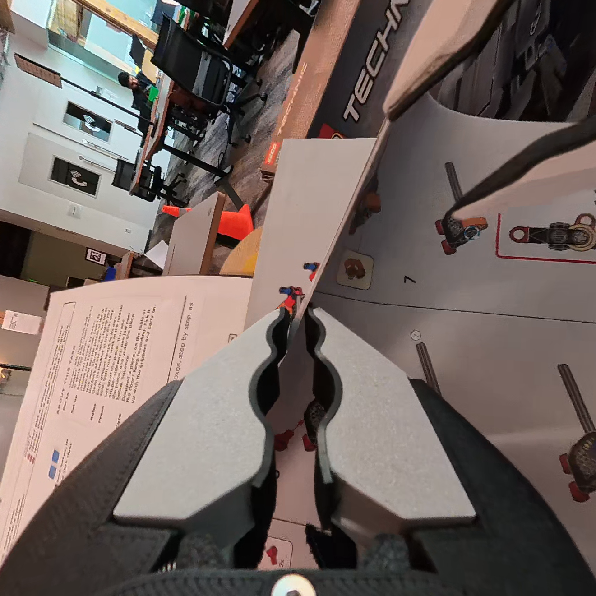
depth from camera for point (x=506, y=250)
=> Somewhere near 16.9 centimetres.
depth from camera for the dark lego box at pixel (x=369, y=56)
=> Somewhere near 30.2 centimetres.
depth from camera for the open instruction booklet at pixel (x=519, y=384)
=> Somewhere near 14.6 centimetres.
